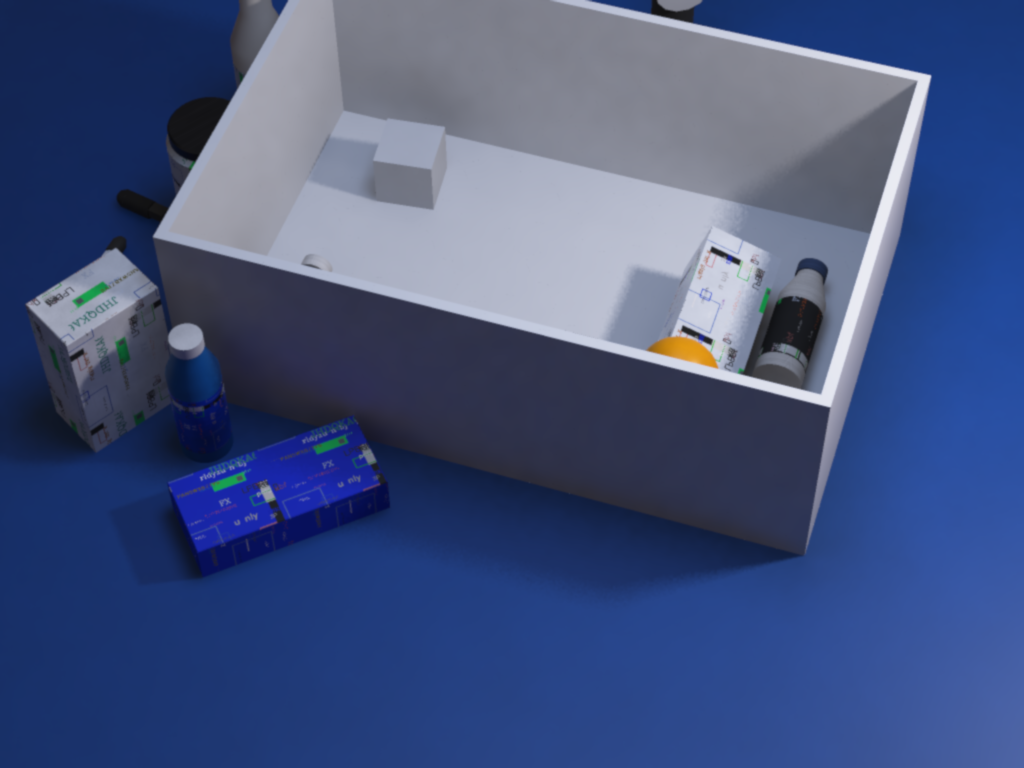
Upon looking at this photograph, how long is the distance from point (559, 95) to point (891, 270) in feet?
1.215

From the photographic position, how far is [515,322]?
1.823 meters

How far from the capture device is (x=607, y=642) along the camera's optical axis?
1887 mm

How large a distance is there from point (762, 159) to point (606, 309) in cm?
21.5

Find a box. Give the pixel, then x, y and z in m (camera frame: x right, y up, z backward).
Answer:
(103, 348), at (-0.362, 0.031, -1.928)

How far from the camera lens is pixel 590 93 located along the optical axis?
2142 millimetres

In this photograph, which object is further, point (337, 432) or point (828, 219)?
point (828, 219)

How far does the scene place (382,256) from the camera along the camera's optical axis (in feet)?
7.073

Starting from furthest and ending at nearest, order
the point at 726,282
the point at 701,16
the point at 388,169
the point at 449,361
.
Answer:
the point at 701,16, the point at 388,169, the point at 726,282, the point at 449,361

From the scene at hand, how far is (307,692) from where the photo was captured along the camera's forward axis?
1860mm

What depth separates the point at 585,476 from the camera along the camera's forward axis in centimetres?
195.4

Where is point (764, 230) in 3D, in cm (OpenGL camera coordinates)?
(25.2, 15.3, -217.1)

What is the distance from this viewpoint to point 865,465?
6.557 ft

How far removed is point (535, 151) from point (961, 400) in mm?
509

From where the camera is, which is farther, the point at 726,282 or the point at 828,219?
the point at 828,219

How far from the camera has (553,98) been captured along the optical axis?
216.4cm

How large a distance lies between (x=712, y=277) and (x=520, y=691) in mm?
435

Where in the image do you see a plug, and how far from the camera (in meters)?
(141, 205), 2.182 meters

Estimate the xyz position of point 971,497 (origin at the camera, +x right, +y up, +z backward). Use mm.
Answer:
(417, -103, -1976)
